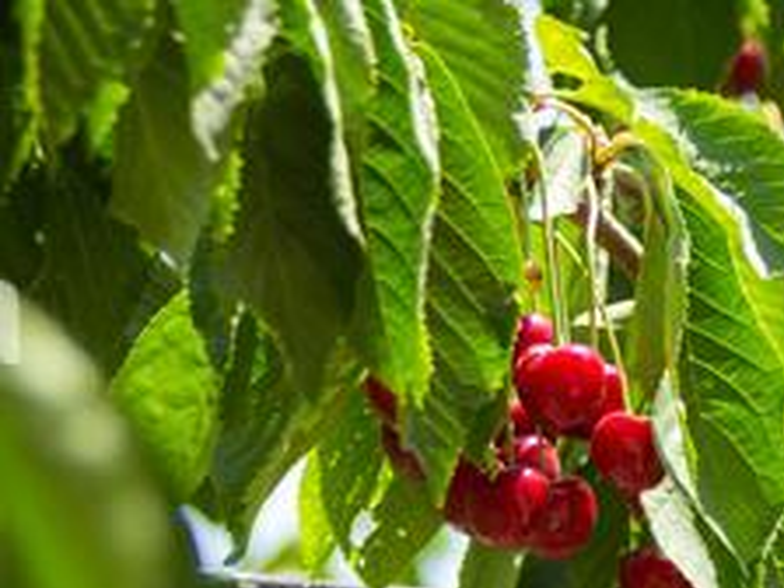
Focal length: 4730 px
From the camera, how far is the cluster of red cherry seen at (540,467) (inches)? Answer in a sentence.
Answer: The cluster of red cherry seen at (540,467) has a depth from the camera of 55.2 in.
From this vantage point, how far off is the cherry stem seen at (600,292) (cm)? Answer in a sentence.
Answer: The camera sees the cherry stem seen at (600,292) at a depth of 143.7 cm.
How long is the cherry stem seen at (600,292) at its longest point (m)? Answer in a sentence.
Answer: The longest side of the cherry stem seen at (600,292) is approximately 0.069 m.
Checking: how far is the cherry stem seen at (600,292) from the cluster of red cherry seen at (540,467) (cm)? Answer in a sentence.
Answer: The straight-line distance between the cherry stem seen at (600,292) and the cluster of red cherry seen at (540,467) is 6.8 cm.
